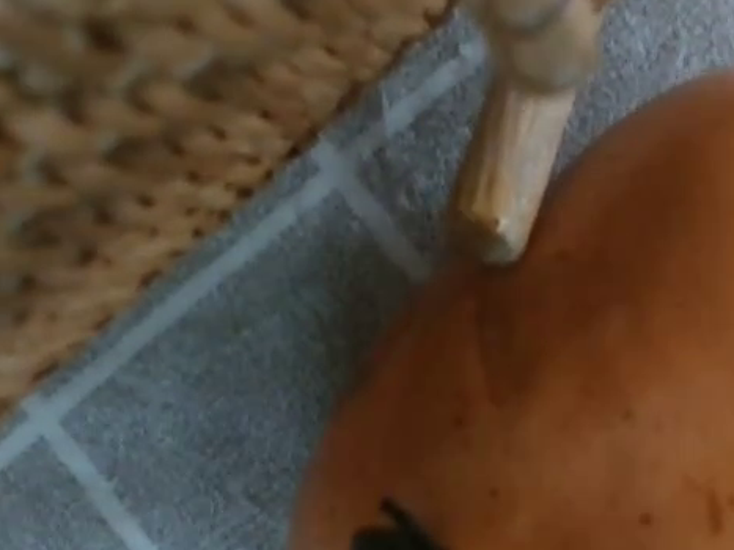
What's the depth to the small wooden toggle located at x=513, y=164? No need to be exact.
approximately 4 in

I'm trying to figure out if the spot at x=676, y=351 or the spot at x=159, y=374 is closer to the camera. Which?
the spot at x=676, y=351

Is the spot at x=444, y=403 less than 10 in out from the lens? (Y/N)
Y

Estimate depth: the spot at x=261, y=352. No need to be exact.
approximately 7 in

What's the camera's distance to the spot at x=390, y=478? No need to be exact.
approximately 5 in

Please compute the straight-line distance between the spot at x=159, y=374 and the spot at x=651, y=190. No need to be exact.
approximately 3 in

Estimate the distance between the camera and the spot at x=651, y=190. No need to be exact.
approximately 4 in

